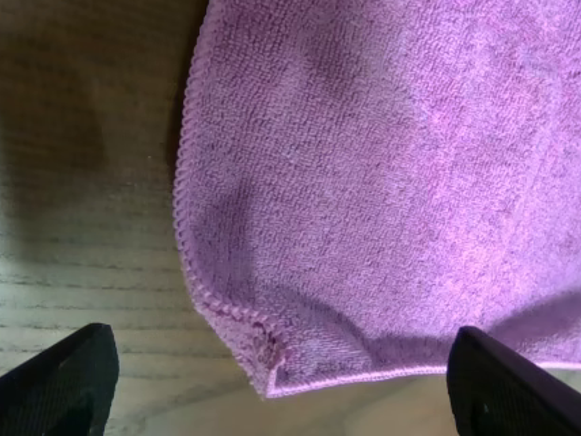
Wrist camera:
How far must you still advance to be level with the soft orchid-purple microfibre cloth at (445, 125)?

11.0 centimetres.

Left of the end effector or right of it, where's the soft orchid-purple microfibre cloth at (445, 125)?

Right.

